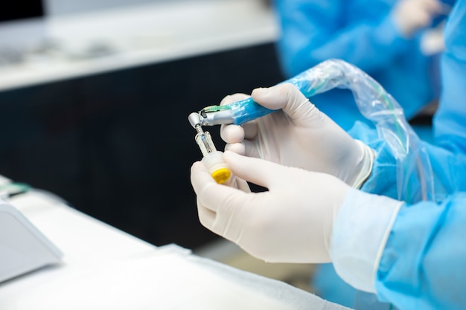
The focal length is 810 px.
width of the white latex glove at pixel (272, 209) in scene = 84 mm
camera range to the white latex glove at pixel (272, 209) = 711 mm
